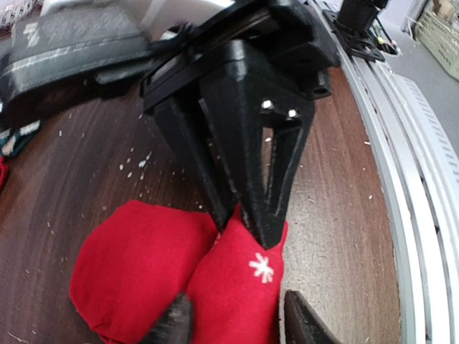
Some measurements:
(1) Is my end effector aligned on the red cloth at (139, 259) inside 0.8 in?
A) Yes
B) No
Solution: B
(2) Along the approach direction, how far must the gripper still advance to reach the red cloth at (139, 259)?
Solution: 2.1 cm
